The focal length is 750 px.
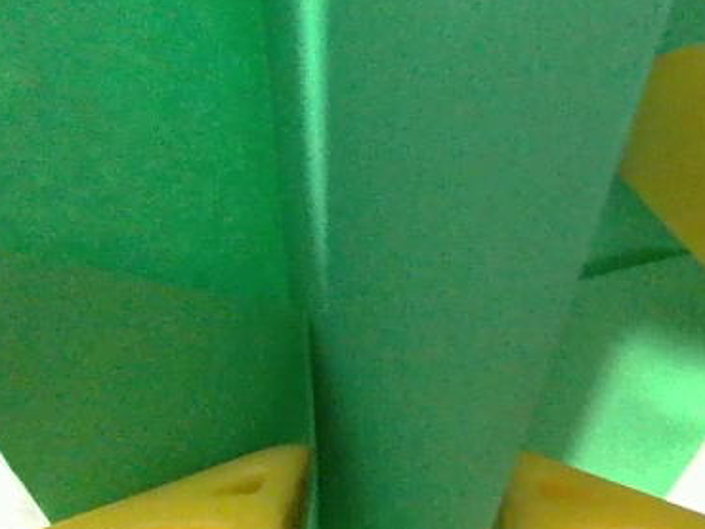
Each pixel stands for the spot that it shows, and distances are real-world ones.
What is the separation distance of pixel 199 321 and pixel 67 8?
0.037m

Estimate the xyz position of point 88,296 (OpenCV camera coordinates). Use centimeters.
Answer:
(-2.9, 0.3, 8.4)

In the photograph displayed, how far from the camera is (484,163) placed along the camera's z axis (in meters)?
0.070

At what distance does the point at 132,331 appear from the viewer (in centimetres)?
8.6

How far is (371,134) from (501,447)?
35 mm

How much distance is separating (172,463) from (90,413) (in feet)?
0.037

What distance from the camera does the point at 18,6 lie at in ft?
0.262

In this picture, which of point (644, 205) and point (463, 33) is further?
point (644, 205)

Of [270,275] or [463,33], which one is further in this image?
[270,275]

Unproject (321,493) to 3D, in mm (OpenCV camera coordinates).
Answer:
(-4, 28, 94)

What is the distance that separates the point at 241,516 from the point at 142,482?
21 millimetres

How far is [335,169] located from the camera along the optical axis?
8.2cm

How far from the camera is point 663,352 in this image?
0.103 m

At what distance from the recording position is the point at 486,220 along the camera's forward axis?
0.235 ft

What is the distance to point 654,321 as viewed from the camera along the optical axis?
10.1cm

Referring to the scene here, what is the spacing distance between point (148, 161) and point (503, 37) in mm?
42

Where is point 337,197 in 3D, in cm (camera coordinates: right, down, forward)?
(-0.2, -0.7, 8.3)

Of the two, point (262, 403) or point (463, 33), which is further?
point (262, 403)

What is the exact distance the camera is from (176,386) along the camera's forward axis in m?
0.088

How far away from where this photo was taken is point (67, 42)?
0.266ft

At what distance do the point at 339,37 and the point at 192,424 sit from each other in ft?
0.155
